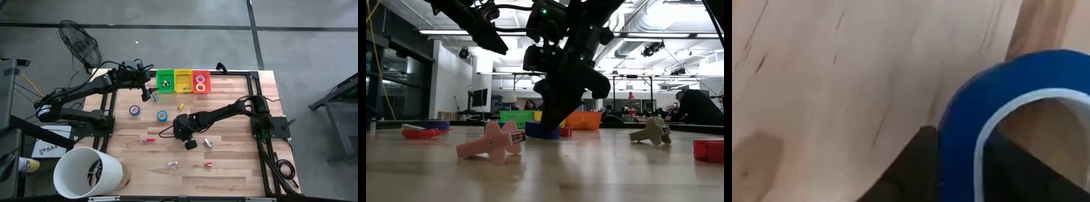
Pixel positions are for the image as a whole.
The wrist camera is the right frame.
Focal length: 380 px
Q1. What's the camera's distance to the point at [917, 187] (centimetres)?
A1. Roughly 7.1 cm.

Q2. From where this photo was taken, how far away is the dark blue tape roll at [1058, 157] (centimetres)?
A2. Roughly 12.2 cm.

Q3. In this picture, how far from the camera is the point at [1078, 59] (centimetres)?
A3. Roughly 10.1 cm.

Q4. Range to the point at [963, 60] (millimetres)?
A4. Roughly 123 mm.

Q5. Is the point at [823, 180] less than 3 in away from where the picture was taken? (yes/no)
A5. No.

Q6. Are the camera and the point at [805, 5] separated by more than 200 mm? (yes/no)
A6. No.

